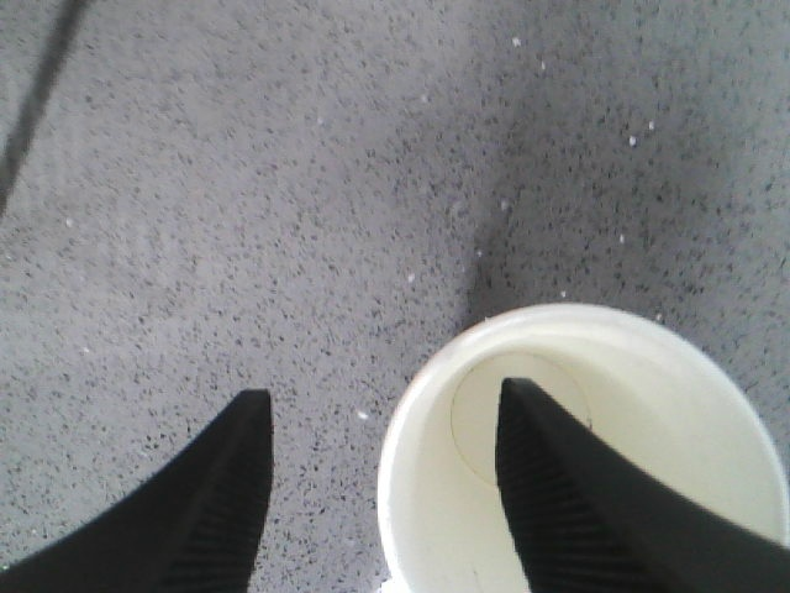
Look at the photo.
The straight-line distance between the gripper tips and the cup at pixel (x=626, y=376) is 4 in.
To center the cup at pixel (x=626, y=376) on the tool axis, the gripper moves 3 in right and 1 in down.
